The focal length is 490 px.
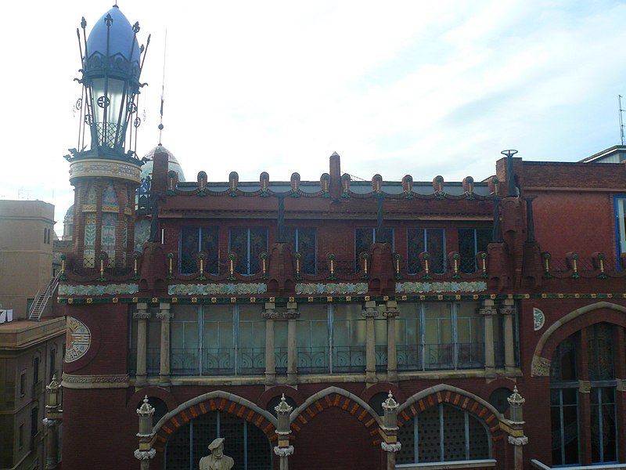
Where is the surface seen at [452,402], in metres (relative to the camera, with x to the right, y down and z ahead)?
(5.75, 6.88, 20.34)

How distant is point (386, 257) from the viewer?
20.3m

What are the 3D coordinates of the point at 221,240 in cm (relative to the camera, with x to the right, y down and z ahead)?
(-425, 27, 2281)

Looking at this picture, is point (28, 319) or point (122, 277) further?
point (28, 319)

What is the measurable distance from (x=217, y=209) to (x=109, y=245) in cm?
489

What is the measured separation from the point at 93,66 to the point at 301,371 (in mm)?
15975

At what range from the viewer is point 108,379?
19453 millimetres

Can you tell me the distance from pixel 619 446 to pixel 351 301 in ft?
43.5

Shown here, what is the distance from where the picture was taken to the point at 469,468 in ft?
66.5

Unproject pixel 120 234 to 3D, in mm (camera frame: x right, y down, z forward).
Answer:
(-8297, -17, 21328)

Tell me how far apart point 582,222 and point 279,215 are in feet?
51.4

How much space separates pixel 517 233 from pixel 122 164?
17.3m

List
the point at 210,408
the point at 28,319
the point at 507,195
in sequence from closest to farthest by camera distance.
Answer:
the point at 210,408
the point at 507,195
the point at 28,319

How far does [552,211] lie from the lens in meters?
24.8

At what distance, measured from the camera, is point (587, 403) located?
68.9 feet

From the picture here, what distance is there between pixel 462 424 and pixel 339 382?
18.7ft

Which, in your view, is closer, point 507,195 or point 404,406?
point 404,406

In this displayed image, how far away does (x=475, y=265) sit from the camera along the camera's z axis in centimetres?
2402

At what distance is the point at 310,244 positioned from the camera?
76.4ft

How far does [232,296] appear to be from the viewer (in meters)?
20.0

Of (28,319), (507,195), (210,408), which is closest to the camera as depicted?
(210,408)

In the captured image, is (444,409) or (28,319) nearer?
(444,409)

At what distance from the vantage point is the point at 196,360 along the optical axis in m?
20.1
